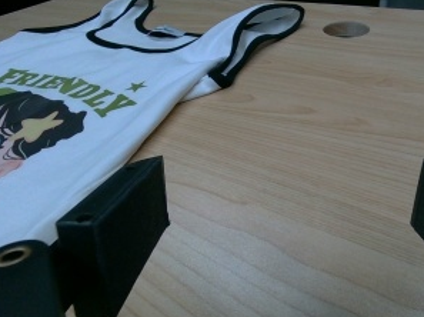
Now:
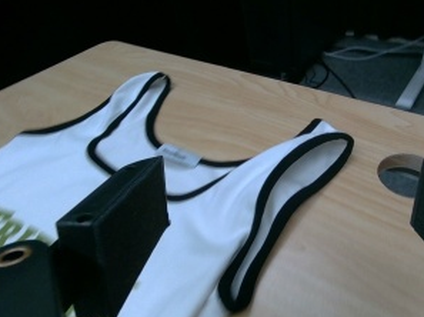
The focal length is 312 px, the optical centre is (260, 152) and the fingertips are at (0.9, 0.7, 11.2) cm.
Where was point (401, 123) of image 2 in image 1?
[340, 10]
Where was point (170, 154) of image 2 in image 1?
[160, 29]
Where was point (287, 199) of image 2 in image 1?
[255, 37]
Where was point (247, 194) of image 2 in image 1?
[225, 37]
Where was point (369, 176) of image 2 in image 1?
[317, 32]
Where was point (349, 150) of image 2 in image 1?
[301, 19]
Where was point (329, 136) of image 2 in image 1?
[285, 4]
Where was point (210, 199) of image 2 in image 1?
[196, 45]
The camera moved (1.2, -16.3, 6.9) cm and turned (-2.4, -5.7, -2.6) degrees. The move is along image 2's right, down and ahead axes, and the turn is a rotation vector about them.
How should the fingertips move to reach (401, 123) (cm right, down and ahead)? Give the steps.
Match in image 1: (340, 10)
Lens distortion: small
Corrected for the turn = (340, 10) rotated by (2.4, 5.7, 2.6) degrees = (383, -6)
Disparity in y = -6 - 123 = -129 px
Pixels from centre = -6 - 152 = -158 px
Depth = (focal length * move down - pixels from centre * move ahead) / disparity = (312 * (-16.3) - (-158) * 6.9) / (-129) = (-5085.6 - (-1090.2)) / (-129) = -3995.4 / (-129) = 31.0 cm
Right of the camera = (x - centre x) * depth / focal length = (401 - 260) * 31.0 / 312 = 14.0 cm
Down from the camera = (y - centre y) * depth / focal length = (123 - 152) * 31.0 / 312 = -2.9 cm
Offset = (right, down, depth) - fingertips = (14.0, -2.9, 31.0) - (0.9, 0.7, 11.2) = (13.1, -3.6, 19.8) cm
Between the fingers? no
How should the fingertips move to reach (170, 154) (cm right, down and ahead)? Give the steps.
Match in image 1: (160, 29)
Lens distortion: small
Corrected for the turn = (160, 29) rotated by (2.4, 5.7, 2.6) degrees = (198, 13)
Disparity in y = 13 - 154 = -141 px
Pixels from centre = 13 - 152 = -139 px
Depth = (focal length * move down - pixels from centre * move ahead) / disparity = (312 * (-16.3) - (-139) * 6.9) / (-141) = (-5085.6 - (-959.1)) / (-141) = -4126.5 / (-141) = 29.3 cm
Right of the camera = (x - centre x) * depth / focal length = (170 - 260) * 29.3 / 312 = -8.5 cm
Down from the camera = (y - centre y) * depth / focal length = (154 - 152) * 29.3 / 312 = 0.2 cm
Offset = (right, down, depth) - fingertips = (-8.5, 0.2, 29.3) - (0.9, 0.7, 11.2) = (-9.4, -0.5, 18.1) cm
Between the fingers? no
